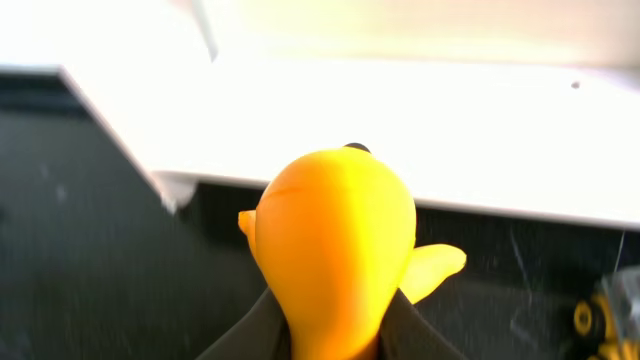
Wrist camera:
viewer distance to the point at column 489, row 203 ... 255mm.
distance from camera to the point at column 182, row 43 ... 344mm.
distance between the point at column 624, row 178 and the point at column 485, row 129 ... 109mm.
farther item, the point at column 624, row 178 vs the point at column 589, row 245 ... The point at column 589, row 245.
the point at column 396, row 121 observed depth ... 321mm.
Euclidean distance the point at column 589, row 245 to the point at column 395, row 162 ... 219mm.
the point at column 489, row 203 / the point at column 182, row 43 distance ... 336mm.
